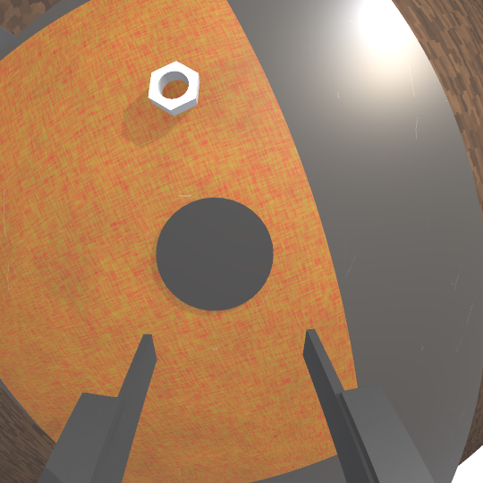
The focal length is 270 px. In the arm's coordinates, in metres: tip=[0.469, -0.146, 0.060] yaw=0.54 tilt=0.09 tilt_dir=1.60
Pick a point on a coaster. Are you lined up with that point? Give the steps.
Coaster: at (215, 254)
Where the gripper would land: (221, 274)
Error right in the picture ≈ -0.005 m
Error up in the picture ≈ 0.015 m
Picture right, in the arm's axes = (cos(yaw), sin(yaw)) = (cos(0.54), sin(0.54)) = (0.858, 0.514)
Picture up, in the arm's axes = (-sin(yaw), cos(yaw)) = (-0.514, 0.858)
Move = error right * picture right + error up * picture up = -0.005 * (0.858, 0.514) + 0.015 * (-0.514, 0.858) = (-0.012, 0.010) m
Target = tip + move = (0.469, -0.146) + (-0.012, 0.010) = (0.457, -0.136) m
Distance to move = sqrt((-0.012)^2 + 0.010^2) = 0.016 m
Lined up (within 0.02 m)? 0.016 < 0.02, so yes
